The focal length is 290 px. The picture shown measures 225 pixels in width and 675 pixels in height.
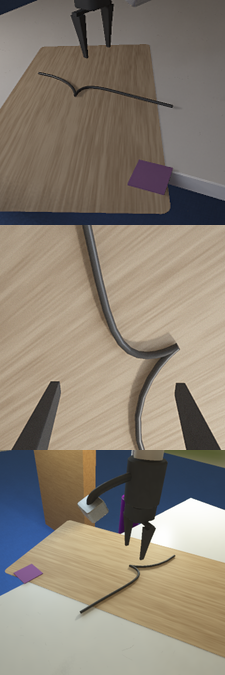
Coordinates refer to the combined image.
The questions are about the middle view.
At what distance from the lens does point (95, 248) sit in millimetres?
191

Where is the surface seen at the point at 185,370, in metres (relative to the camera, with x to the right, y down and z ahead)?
(0.062, 0.028, 0.243)

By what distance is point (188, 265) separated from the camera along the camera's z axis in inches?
7.80

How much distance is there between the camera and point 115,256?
19.8cm

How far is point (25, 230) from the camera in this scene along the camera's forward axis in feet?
0.631

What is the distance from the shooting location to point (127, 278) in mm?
205

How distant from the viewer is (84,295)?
21.4cm

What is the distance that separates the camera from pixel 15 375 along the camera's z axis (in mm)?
256

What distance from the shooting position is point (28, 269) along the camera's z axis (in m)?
0.206

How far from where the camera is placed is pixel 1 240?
19.6cm
